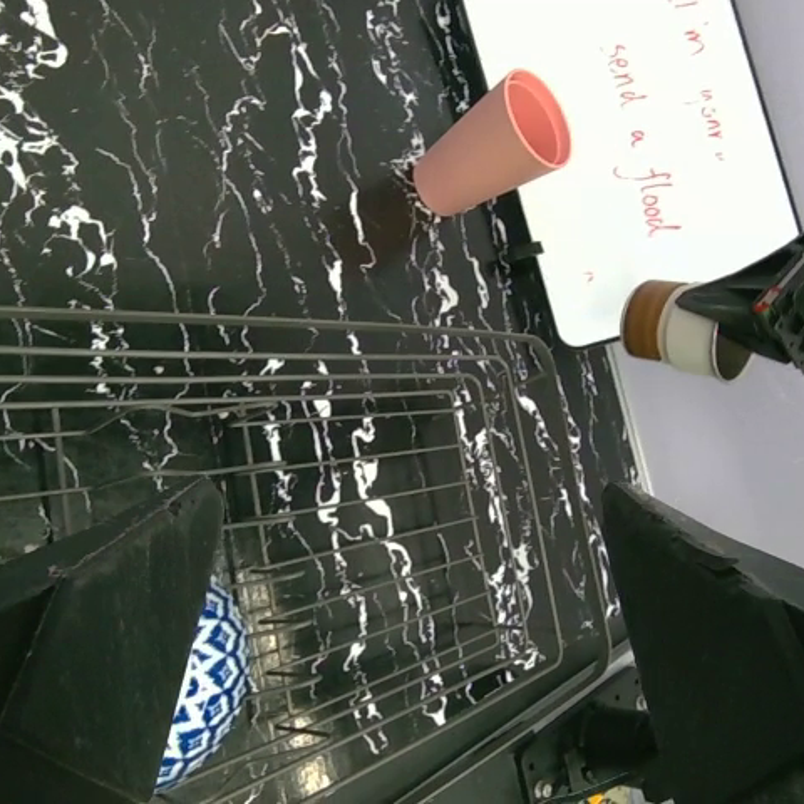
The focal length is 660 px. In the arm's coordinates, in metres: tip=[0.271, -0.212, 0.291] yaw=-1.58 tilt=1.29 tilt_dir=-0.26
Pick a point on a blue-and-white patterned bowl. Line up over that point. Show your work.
Blue-and-white patterned bowl: pixel (216, 670)
Where the gripper would land: (68, 566)
Gap right in the image ≈ 0.043 m
Gap up in the image ≈ -0.049 m
Image right, in the arm's axes = (cos(yaw), sin(yaw)) = (cos(-1.58), sin(-1.58)) = (-0.009, -1.000)
Image up, in the arm's axes = (-sin(yaw), cos(yaw)) = (1.000, -0.009)
Move = gap right × image right + gap up × image up = 0.043 × (-0.009, -1.000) + (-0.049) × (1.000, -0.009) = (-0.049, -0.043) m
Goal = tip + move = (0.271, -0.212) + (-0.049, -0.043) = (0.222, -0.255) m
Distance to move = √((-0.049)² + (-0.043)²) = 0.065 m
Lined up before the move (within 0.02 m)? 0.065 ≥ 0.02, so no
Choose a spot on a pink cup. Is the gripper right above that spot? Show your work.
Pink cup: pixel (511, 138)
Where the gripper would land: (68, 566)
Gap right in the image ≈ 0.233 m
Gap up in the image ≈ 0.342 m
Image right, in the arm's axes = (cos(yaw), sin(yaw)) = (cos(-1.58), sin(-1.58)) = (-0.009, -1.000)
Image up, in the arm's axes = (-sin(yaw), cos(yaw)) = (1.000, -0.009)
Move = gap right × image right + gap up × image up = 0.233 × (-0.009, -1.000) + 0.342 × (1.000, -0.009) = (0.340, -0.236) m
Goal = tip + move = (0.271, -0.212) + (0.340, -0.236) = (0.611, -0.448) m
Distance to move = √(0.340² + (-0.236)²) = 0.414 m
Lined up (within 0.02 m)? 0.414 ≥ 0.02, so no
